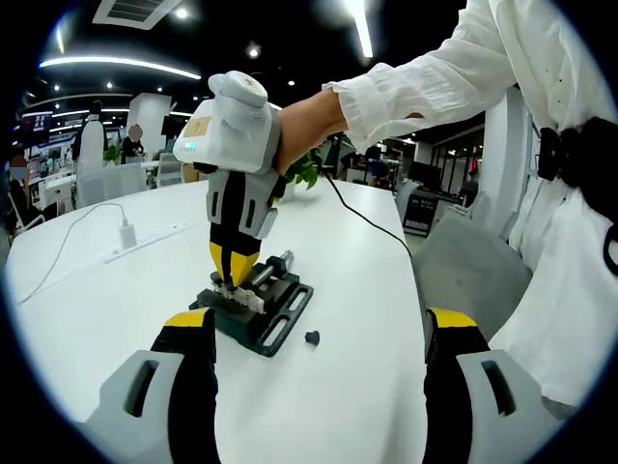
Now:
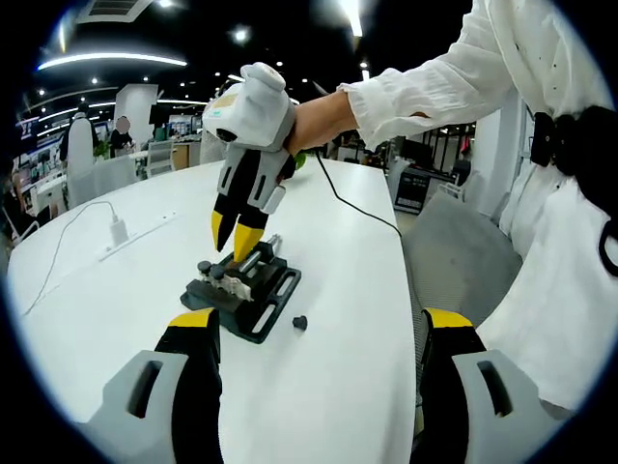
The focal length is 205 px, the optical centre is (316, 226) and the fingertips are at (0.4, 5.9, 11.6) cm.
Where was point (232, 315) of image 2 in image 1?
[244, 327]
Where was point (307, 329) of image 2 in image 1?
[319, 344]
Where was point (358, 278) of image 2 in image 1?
[370, 296]
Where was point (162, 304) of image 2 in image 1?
[169, 308]
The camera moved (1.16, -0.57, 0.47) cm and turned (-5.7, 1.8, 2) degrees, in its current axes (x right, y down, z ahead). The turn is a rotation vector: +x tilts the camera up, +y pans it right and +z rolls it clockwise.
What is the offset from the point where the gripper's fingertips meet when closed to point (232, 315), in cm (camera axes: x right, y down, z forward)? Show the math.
In image 1: (244, 327)
Lens distortion: too large to triangulate
Depth ≈ 19.3 cm
Right of the camera ≈ -9.1 cm
Down from the camera ≈ 9.7 cm
Offset = (right, down, depth) − fingertips = (-9.1, 9.7, 19.3) − (0.4, 5.9, 11.6) = (-9.5, 3.8, 7.7) cm
Between the fingers? no
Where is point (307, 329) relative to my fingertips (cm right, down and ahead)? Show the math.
In image 1: (319, 344)
Lens distortion: too large to triangulate
Depth ≈ 23.4 cm
Right of the camera ≈ -1.2 cm
Down from the camera ≈ 13.0 cm
Offset = (right, down, depth) − fingertips = (-1.2, 13.0, 23.4) − (0.4, 5.9, 11.6) = (-1.6, 7.1, 11.8) cm
Between the fingers? no
